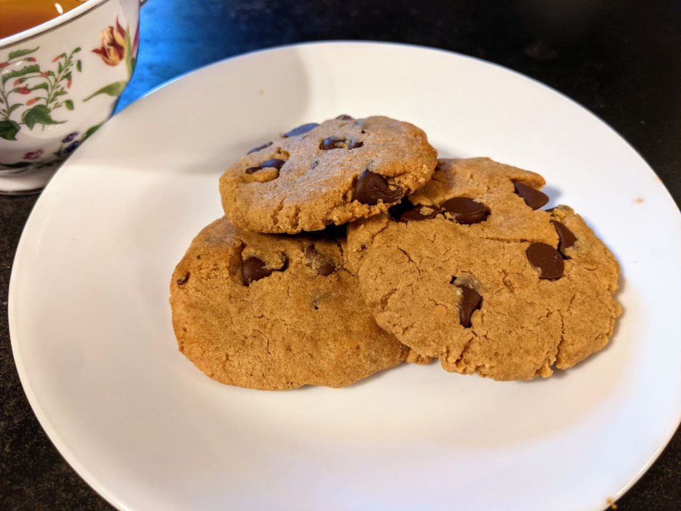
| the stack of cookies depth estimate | 19.9 cm |
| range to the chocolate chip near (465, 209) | 21.0 cm |
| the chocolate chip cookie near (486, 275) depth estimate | 20.0 cm |
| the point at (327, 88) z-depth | 26.2 cm |
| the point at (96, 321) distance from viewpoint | 20.8 cm |
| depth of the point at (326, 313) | 20.3 cm |
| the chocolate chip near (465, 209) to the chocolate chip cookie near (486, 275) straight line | 2.0 cm |
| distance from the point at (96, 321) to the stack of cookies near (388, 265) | 7.8 cm |
